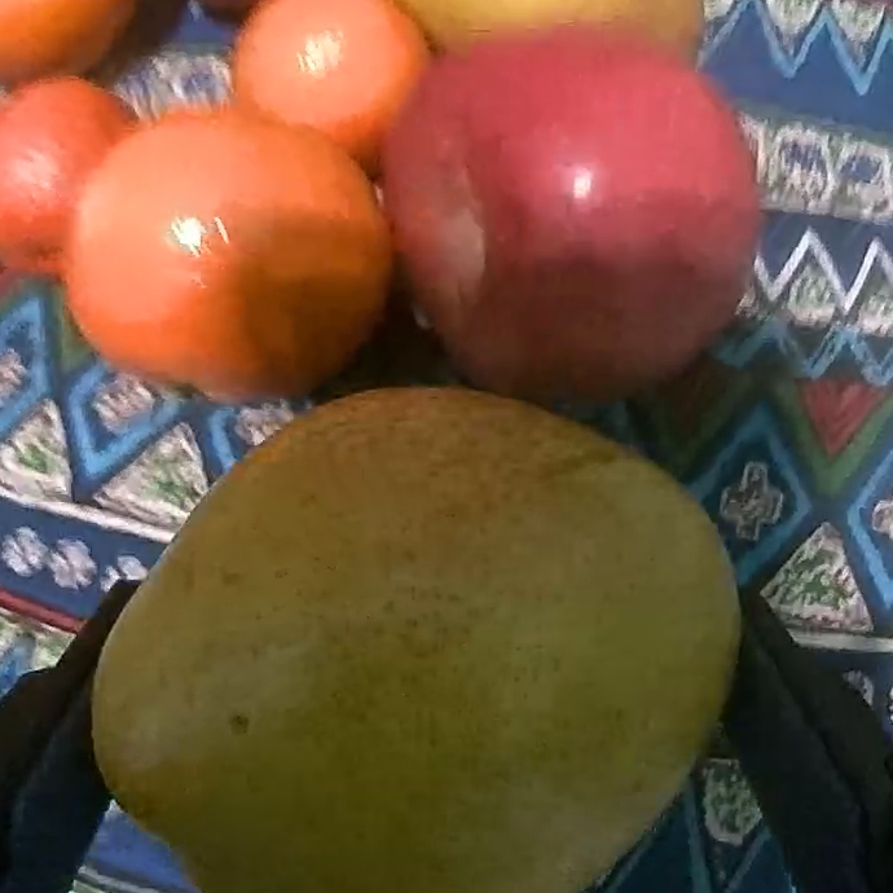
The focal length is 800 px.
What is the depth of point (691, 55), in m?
0.169
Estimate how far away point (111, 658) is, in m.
0.084
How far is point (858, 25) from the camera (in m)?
0.191
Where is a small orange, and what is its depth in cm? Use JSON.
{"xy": [228, 247], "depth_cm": 12.7}
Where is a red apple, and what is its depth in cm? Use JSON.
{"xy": [567, 177], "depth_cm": 11.9}
